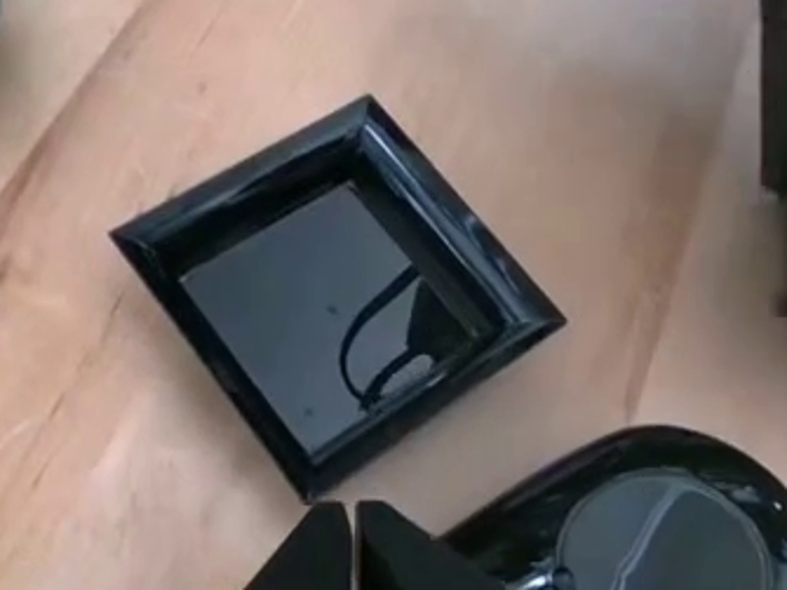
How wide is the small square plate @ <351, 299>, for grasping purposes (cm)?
6.1
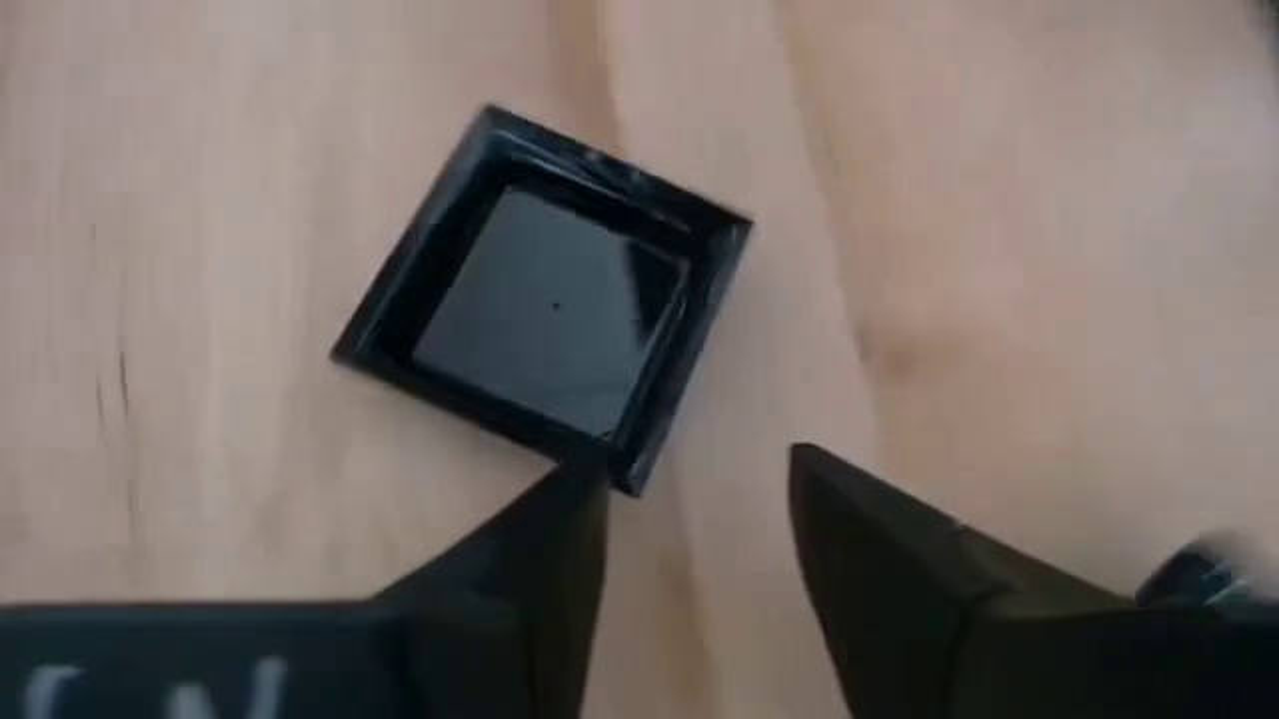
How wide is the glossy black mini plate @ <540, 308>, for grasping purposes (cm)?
6.2
